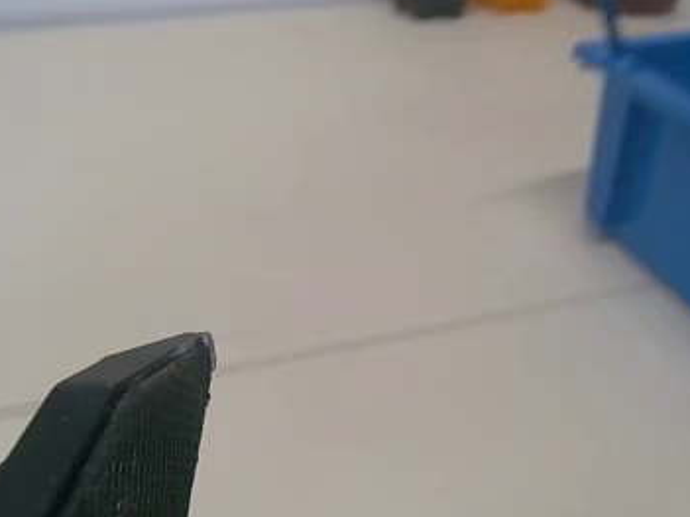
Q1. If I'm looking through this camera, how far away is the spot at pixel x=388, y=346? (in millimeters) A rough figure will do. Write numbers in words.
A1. Three hundred five millimetres

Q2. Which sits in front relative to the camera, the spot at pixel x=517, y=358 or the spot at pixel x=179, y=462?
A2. The spot at pixel x=179, y=462

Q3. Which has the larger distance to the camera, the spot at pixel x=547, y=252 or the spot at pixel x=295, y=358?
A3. The spot at pixel x=547, y=252

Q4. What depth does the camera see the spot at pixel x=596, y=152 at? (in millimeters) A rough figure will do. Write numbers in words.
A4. Three hundred thirty-nine millimetres

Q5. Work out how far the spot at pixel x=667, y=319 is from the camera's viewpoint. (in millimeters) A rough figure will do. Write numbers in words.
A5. Three hundred seventeen millimetres

